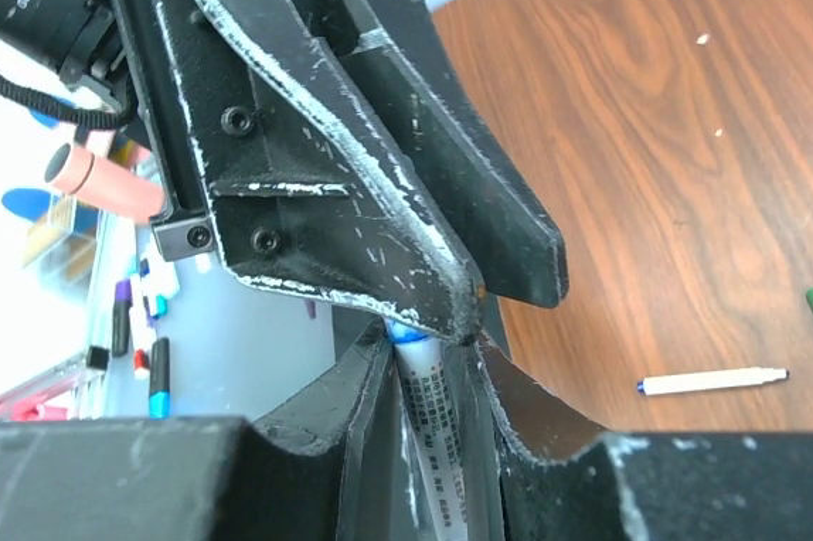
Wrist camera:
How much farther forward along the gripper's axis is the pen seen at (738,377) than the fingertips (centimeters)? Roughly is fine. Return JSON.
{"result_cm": 8}

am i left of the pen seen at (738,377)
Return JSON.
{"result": true}

